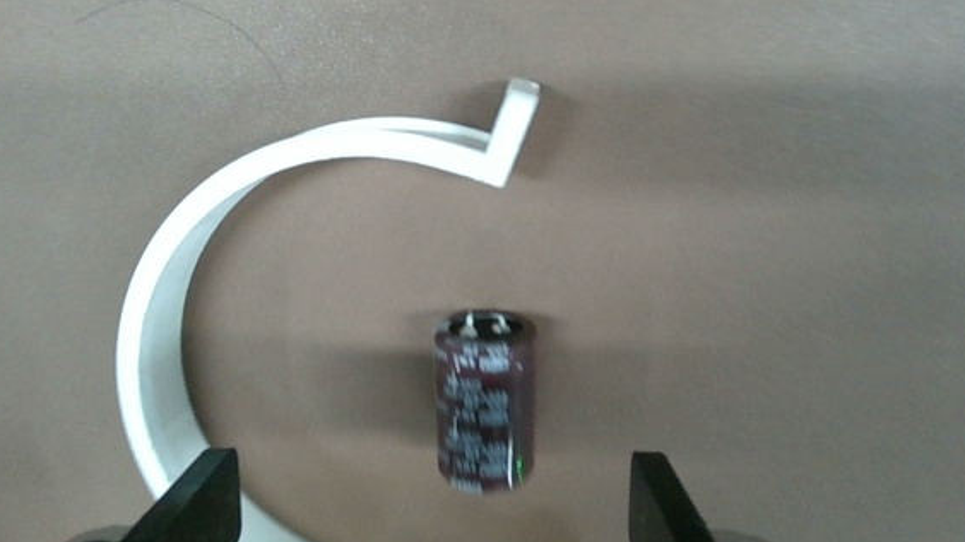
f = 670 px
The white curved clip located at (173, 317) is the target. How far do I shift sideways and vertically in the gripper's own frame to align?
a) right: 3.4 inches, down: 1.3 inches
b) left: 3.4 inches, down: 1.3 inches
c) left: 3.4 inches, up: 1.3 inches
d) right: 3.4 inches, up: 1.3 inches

c) left: 3.4 inches, up: 1.3 inches

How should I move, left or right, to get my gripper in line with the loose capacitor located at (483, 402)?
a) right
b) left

a) right

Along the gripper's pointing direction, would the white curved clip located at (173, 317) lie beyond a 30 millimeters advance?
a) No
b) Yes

b) Yes

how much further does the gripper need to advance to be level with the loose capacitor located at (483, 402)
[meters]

0.022 meters

